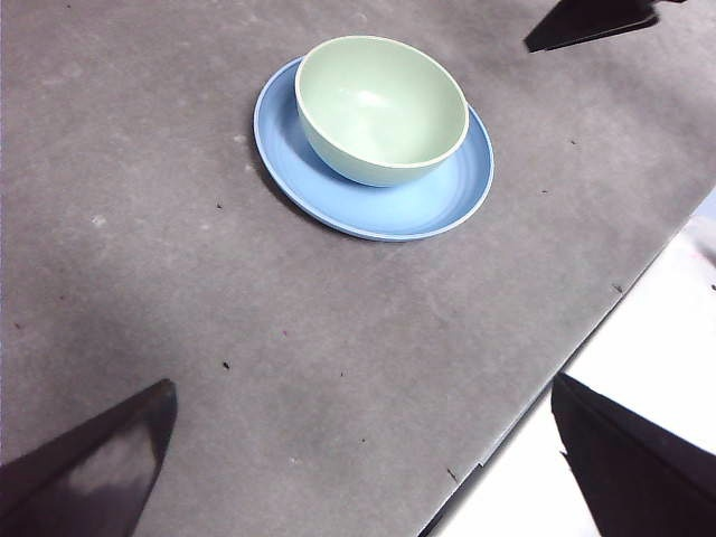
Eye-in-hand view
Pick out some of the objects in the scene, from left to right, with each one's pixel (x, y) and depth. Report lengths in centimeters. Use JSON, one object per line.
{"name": "light green bowl", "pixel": [378, 111], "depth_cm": 45.4}
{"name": "blue plate", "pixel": [444, 198], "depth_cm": 42.5}

